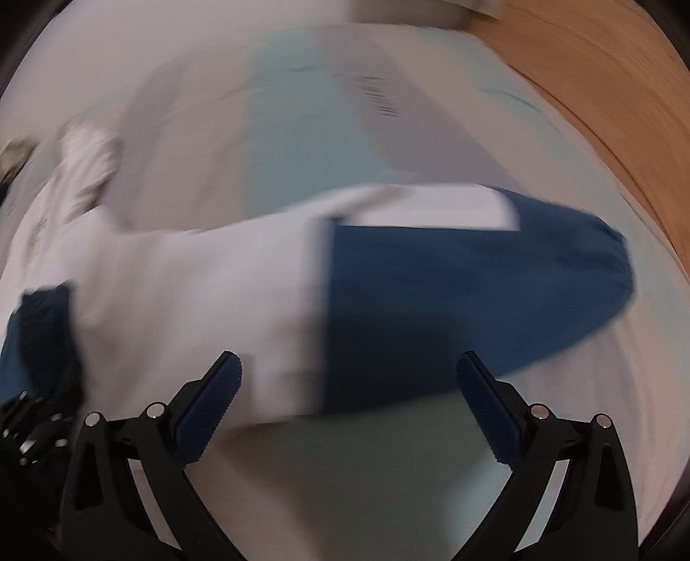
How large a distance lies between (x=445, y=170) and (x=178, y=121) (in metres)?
0.409

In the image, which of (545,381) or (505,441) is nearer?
(505,441)

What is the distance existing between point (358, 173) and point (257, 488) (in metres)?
0.278

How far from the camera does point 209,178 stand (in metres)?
0.245

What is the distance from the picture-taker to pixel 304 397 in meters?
0.138

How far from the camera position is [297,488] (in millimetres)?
125

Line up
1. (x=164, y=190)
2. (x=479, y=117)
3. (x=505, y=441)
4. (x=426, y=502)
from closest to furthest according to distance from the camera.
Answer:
(x=505, y=441) < (x=426, y=502) < (x=164, y=190) < (x=479, y=117)

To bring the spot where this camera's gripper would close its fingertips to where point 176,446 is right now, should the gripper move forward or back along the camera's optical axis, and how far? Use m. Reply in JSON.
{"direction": "back", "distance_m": 0.076}

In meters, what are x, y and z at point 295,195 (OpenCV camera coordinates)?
(-0.053, -0.082, 0.235)

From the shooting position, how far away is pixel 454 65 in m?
0.419

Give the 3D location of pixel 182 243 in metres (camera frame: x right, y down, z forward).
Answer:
(-0.115, -0.028, 0.154)

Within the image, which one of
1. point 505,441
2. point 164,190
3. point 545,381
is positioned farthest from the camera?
point 164,190

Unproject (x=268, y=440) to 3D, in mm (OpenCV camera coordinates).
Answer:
(-51, 95, 136)

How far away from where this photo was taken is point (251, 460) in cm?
13.0

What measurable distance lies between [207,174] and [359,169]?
168 mm

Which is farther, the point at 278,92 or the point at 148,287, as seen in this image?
the point at 278,92

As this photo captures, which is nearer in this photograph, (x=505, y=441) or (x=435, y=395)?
(x=505, y=441)

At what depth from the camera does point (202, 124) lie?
0.973ft

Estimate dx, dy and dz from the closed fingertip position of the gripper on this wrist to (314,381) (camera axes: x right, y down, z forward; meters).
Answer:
(-0.022, 0.017, 0.009)

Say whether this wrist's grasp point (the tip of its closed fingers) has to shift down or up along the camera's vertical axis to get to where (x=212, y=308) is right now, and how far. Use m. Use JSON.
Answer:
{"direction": "up", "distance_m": 0.022}

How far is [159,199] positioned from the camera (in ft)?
0.752

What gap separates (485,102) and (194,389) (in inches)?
22.14

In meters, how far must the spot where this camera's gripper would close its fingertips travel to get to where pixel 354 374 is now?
0.018

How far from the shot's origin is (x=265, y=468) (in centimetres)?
12.9

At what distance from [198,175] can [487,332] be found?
1.030 feet

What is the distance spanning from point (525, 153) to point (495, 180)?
0.118 m

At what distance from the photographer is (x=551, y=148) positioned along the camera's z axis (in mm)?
319
